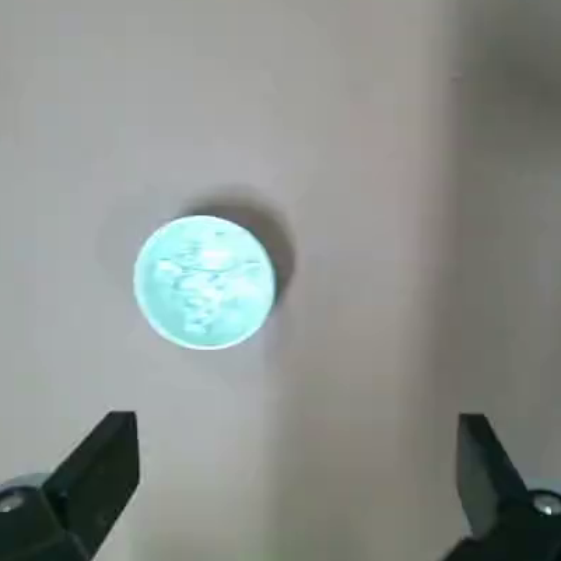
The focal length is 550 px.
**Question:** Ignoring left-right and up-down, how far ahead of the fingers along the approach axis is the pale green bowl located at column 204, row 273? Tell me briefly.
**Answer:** Something like 40.4 cm.

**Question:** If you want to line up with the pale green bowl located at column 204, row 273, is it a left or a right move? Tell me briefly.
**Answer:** Left, that's it.

